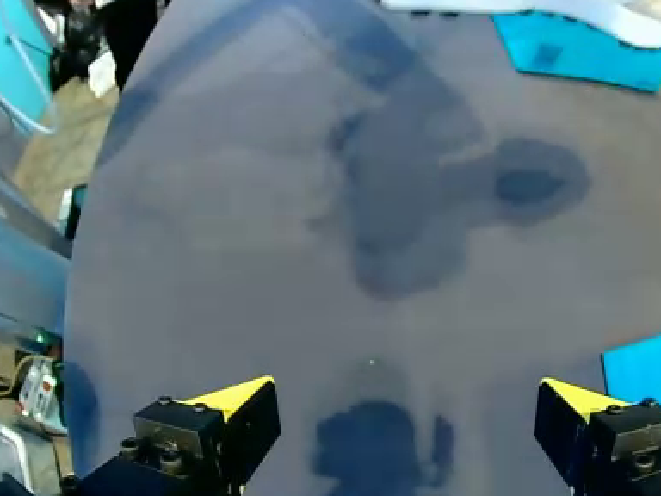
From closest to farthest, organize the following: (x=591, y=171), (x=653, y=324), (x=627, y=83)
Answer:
(x=653, y=324), (x=591, y=171), (x=627, y=83)

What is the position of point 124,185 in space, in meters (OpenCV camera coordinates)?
(-0.290, -0.085, 0.441)

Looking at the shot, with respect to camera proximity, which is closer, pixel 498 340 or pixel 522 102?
pixel 498 340

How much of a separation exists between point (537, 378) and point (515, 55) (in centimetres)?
44.6

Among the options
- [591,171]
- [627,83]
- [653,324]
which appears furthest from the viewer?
[627,83]

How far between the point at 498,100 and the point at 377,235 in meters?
0.257

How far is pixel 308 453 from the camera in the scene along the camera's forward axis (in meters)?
0.303

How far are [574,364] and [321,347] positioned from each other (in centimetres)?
25.9

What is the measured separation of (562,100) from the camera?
0.412 m

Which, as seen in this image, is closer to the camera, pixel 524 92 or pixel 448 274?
pixel 448 274

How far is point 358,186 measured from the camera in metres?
0.393

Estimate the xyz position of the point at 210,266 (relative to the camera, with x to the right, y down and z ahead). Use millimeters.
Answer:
(-132, 19, 382)

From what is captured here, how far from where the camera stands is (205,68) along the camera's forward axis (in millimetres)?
505

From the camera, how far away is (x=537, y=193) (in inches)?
14.40

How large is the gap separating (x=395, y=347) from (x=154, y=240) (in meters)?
0.303

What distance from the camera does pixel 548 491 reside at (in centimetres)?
25.3

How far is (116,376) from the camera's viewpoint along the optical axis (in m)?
0.351

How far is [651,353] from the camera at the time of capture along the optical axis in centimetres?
21.1

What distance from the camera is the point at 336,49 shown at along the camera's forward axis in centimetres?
48.4

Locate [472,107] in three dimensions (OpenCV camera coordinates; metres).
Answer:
(0.177, -0.184, 0.418)

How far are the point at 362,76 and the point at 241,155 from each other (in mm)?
193

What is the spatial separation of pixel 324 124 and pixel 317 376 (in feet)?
0.949
